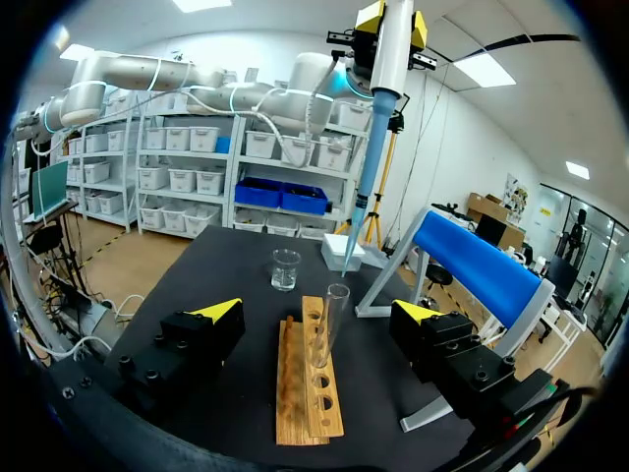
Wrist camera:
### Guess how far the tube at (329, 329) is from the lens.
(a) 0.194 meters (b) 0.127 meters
a

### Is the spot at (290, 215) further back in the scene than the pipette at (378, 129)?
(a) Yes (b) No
a

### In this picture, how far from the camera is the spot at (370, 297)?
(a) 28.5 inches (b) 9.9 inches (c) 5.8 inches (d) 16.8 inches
d

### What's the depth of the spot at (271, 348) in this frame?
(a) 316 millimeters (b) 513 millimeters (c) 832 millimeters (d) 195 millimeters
a

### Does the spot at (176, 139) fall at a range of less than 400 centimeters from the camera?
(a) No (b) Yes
b

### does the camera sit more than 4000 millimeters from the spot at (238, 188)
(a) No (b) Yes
a

